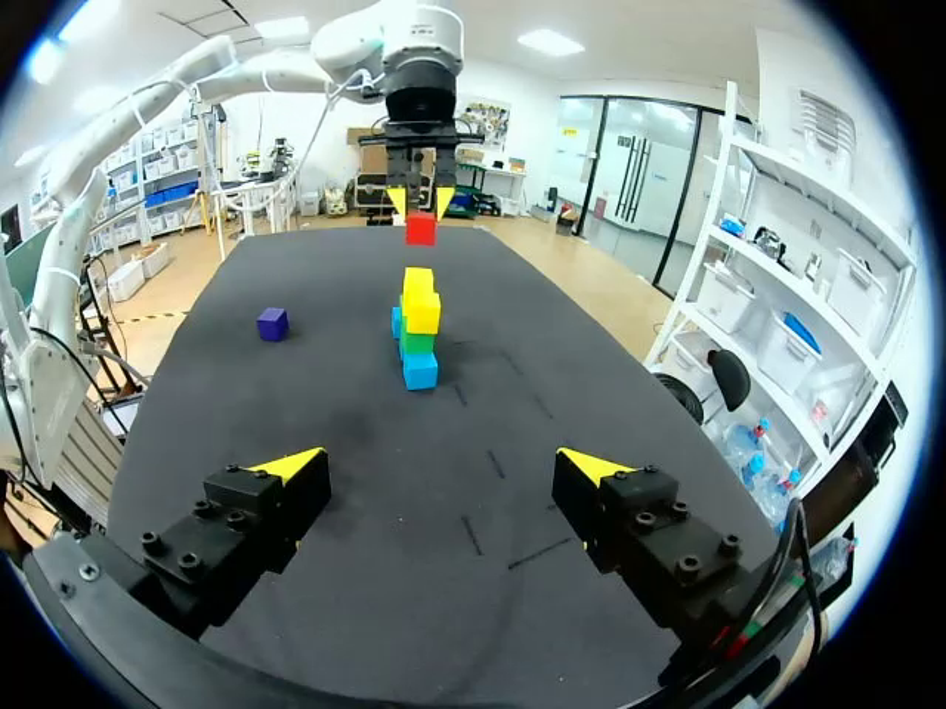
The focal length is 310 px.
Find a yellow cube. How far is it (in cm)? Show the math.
Location: (422, 306)
Endpoints: (421, 294), (421, 333)
Apparent size = 333 - 294 = 39 px
Actual size ≈ 3.7 cm
Depth = focal length · actual size / apparent size = 310 · 3.7 / 39 = 29.4 cm
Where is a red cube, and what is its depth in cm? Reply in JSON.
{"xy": [422, 222], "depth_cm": 29.9}
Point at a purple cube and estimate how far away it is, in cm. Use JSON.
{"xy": [274, 321], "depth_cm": 33.7}
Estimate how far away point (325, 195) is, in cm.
349.9
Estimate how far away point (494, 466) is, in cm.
25.7
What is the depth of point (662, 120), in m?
2.307
